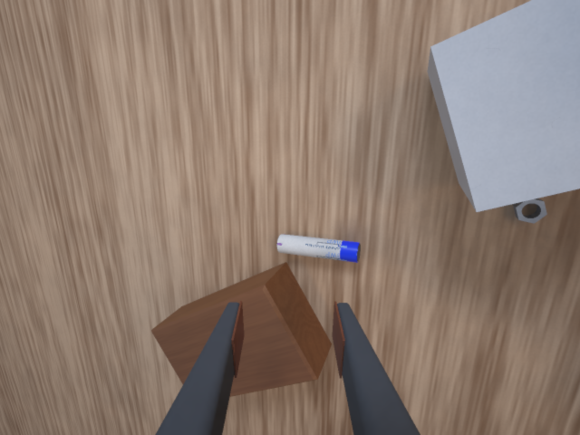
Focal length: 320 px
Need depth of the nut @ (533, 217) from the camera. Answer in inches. ~5.2 inches.
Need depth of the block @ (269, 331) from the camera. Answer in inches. ~6.4 inches.
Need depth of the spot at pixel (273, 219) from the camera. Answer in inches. ~7.2 inches.
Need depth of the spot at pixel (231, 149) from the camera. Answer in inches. ~7.1 inches.
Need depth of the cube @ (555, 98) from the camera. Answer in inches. ~3.3 inches.
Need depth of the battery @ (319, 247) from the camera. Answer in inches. ~6.5 inches.
